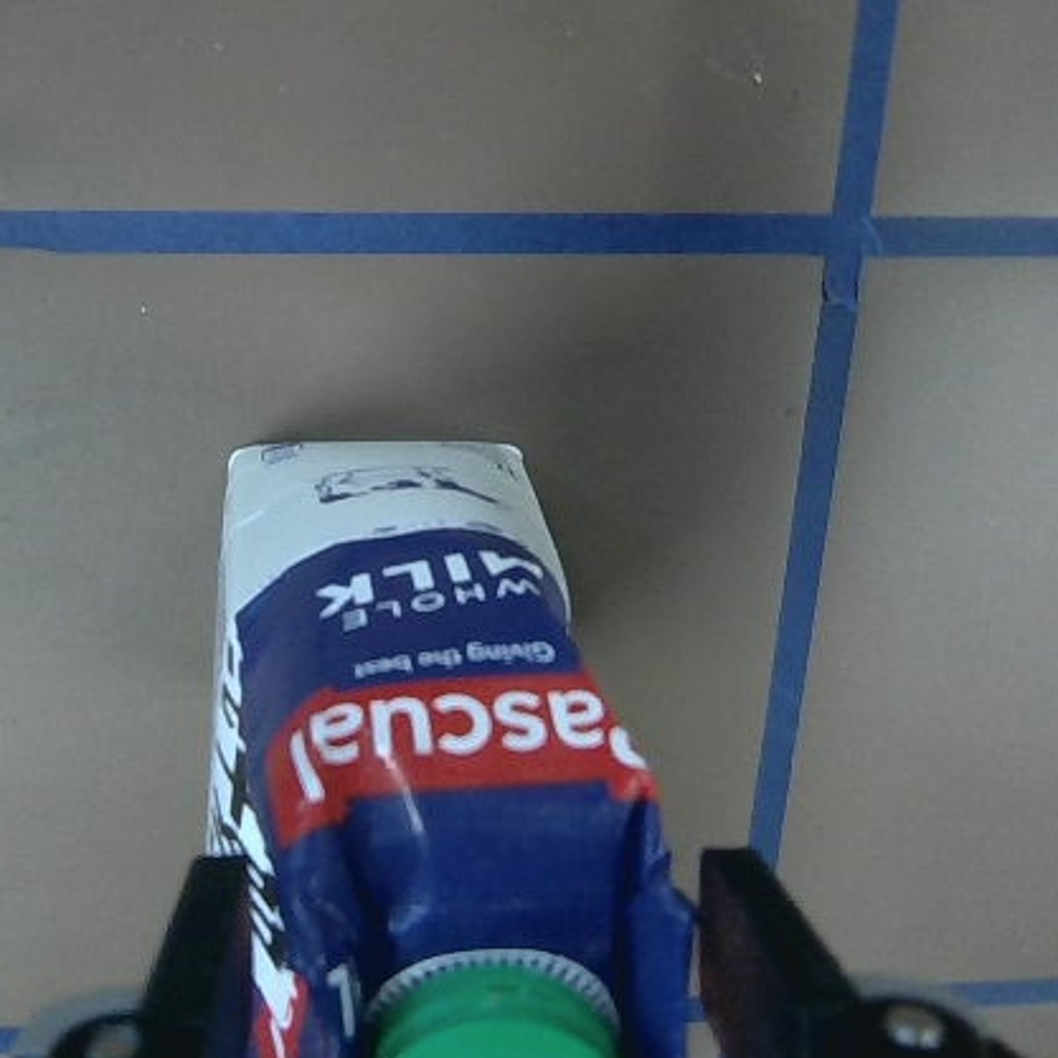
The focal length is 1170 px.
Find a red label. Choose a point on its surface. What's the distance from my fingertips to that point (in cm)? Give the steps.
Where the fingertips would meet: pixel (475, 917), depth: about 16.0 cm
Red label: pixel (501, 731), depth: about 14.9 cm
Forward = object depth - fingertip depth = 14.9 - 16.0 = -1.1 cm
Right of the fingertips: about 0.3 cm
Down from the fingertips: about -2.8 cm
Distance = sqrt(forward^2 + right^2 + down^2) = sqrt((-1.1)^2 + 0.3^2 + (-2.8)^2) = 3.0 cm
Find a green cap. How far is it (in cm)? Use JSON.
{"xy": [478, 1028], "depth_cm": 12.9}
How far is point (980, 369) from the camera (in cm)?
31.0
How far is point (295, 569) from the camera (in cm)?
19.9
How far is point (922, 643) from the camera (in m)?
0.335
